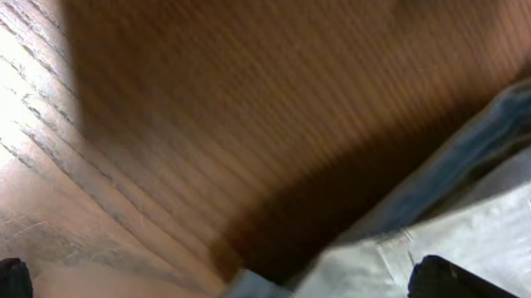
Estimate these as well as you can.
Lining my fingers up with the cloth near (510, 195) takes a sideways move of 5.4 inches to the right.
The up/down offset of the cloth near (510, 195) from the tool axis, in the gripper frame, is 1.5 inches down.
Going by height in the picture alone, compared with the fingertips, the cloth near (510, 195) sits higher.
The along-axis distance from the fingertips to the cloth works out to 3.5 inches.
